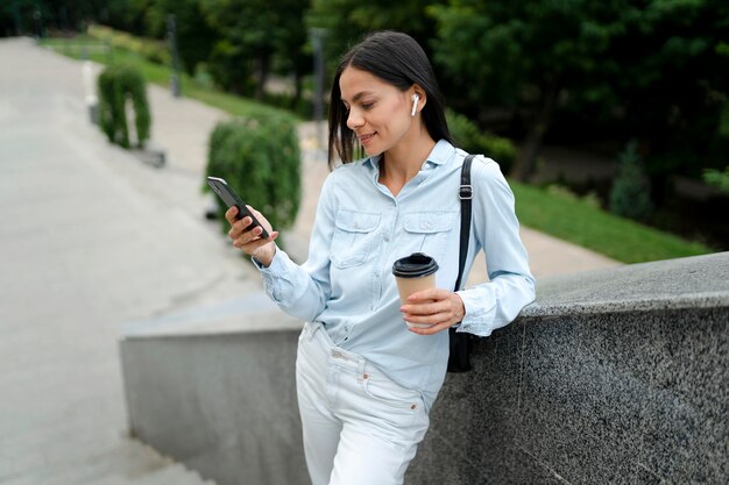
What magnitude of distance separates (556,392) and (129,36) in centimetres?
4707

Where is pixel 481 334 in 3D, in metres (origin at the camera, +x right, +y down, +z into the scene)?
(0.27, 0.21, 1.67)

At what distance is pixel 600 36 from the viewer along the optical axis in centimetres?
1215

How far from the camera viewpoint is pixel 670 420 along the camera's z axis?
1.49m

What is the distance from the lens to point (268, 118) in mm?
8023

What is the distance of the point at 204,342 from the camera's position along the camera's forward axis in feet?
11.8

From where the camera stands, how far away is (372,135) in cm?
180

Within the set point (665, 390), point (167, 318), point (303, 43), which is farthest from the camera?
point (303, 43)

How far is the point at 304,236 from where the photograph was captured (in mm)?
10086

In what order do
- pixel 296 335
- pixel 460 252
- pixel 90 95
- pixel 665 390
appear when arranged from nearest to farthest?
pixel 665 390
pixel 460 252
pixel 296 335
pixel 90 95

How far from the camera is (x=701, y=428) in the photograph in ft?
4.66

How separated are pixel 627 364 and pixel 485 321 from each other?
12.3 inches

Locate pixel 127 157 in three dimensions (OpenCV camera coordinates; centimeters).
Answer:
(-430, -154, 1336)

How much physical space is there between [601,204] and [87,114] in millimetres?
12214

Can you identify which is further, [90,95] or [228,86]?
[228,86]

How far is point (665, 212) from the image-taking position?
1445 centimetres

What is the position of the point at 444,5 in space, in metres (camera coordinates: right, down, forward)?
(1.79, -5.32, 16.50)

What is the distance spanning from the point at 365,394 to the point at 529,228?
8911mm

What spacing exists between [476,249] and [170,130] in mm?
18516

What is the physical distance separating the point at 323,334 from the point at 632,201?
42.0 ft

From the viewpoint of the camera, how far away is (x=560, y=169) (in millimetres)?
18734

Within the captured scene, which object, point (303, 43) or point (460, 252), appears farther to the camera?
point (303, 43)

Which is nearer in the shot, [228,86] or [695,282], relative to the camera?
[695,282]
